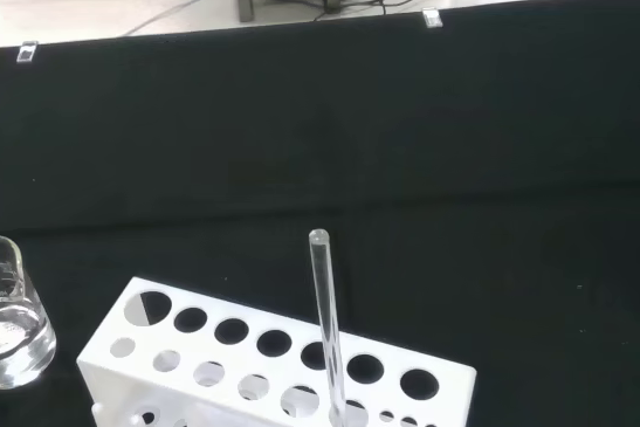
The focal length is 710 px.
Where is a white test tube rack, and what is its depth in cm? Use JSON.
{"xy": [276, 385], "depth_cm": 41.2}
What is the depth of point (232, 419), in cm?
48.7
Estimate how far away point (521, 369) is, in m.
0.512
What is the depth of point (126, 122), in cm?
76.6
